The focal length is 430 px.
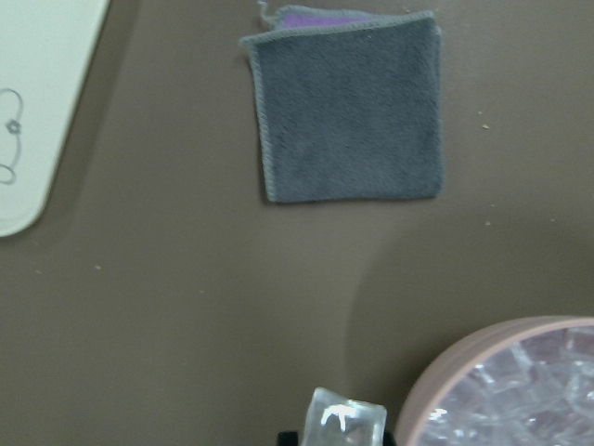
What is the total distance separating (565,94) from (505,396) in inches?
8.34

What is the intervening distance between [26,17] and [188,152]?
5.81 inches

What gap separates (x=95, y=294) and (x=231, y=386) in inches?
4.62

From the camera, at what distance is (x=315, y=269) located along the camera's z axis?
0.305 metres

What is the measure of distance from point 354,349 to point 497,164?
0.546ft

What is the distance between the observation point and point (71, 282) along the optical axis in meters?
0.304

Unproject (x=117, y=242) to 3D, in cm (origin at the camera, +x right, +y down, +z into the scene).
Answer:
(-12.8, 1.5, 30.3)

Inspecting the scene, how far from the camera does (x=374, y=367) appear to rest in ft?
1.008

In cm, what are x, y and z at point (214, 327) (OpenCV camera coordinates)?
(-5.9, 7.5, 30.6)

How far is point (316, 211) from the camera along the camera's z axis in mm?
305

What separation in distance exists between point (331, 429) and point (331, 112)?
202mm

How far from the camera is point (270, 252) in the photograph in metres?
0.305

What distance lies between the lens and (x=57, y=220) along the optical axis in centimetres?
30.2

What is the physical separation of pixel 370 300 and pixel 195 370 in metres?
0.135

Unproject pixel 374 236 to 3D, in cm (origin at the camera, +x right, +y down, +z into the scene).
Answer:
(5.4, 1.1, 30.5)

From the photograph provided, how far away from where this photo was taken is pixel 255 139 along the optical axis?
0.303 m

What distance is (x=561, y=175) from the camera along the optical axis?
30.6 cm

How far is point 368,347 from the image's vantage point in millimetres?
307
